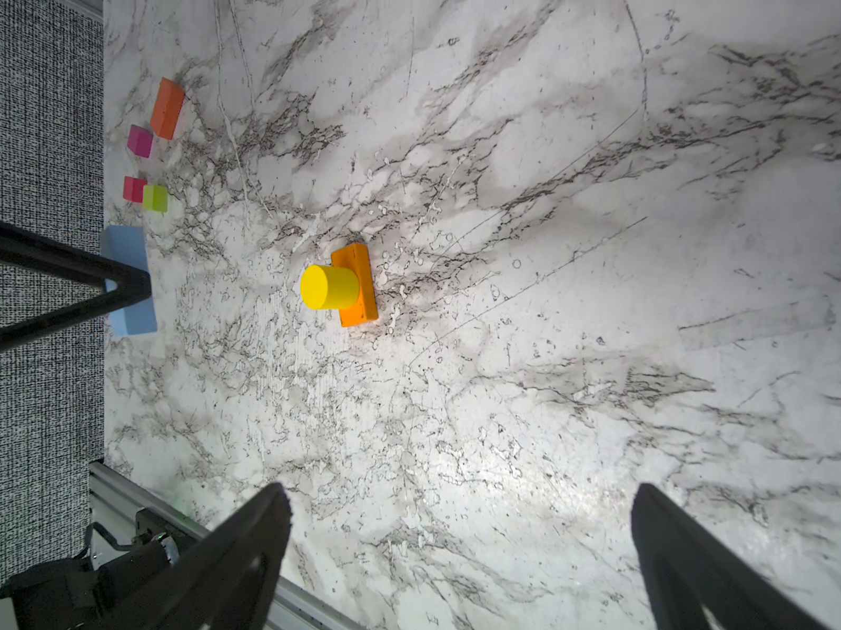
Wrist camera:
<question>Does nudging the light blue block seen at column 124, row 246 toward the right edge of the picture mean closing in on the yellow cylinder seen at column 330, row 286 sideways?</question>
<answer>Yes</answer>
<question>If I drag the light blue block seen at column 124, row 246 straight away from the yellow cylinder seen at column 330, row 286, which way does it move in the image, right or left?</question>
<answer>Left</answer>
